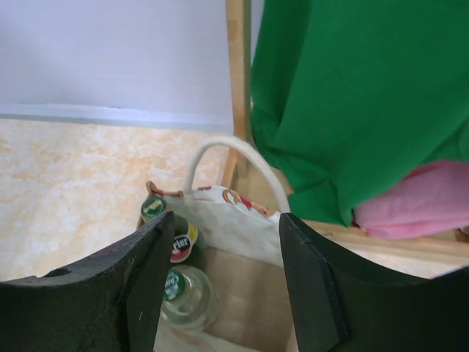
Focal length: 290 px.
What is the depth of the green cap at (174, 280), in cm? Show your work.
Actual size ≈ 2.4 cm
Edges: (173, 298), (176, 270)
Apparent size = √((176 - 173)² + (298 - 270)²) = 28 px
Distance = focal length · actual size / apparent size = 290 · 2.4 / 28 = 24.9 cm
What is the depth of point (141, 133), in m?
0.565
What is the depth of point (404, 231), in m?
0.331
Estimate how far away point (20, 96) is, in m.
0.596
